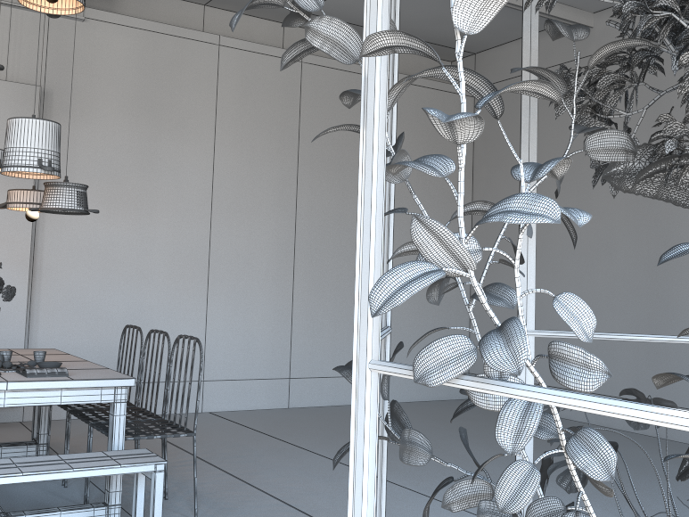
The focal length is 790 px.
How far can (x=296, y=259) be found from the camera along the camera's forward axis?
8.55 meters

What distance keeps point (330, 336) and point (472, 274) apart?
762cm

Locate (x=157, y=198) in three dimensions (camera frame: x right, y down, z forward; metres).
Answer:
(-1.85, -0.59, 7.70)

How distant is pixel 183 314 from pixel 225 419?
1.11 meters

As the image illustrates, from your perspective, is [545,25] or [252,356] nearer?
[545,25]

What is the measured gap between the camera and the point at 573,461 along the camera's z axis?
134 centimetres

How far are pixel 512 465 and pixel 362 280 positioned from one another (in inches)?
17.0

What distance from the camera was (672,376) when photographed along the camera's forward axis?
1.67 metres

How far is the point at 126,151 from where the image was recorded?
7528 millimetres

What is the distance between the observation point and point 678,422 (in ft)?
3.20

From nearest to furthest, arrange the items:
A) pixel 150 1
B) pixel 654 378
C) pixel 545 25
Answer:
pixel 654 378 < pixel 545 25 < pixel 150 1

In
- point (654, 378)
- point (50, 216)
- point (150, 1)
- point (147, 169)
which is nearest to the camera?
point (654, 378)

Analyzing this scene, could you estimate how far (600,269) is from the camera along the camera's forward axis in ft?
27.2

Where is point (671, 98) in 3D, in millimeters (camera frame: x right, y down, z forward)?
(3133, -1537, 7674)

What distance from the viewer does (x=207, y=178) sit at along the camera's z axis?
799cm

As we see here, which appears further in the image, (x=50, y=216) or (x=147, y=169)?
(x=147, y=169)

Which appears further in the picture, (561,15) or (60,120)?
(561,15)

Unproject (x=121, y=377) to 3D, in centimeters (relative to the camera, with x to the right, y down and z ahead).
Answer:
(-113, 60, 398)

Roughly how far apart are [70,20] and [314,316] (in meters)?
3.91

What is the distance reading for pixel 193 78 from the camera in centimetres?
792

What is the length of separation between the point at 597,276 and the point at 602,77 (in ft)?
20.8

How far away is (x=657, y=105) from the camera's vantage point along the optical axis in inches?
307

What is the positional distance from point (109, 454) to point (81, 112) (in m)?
4.51
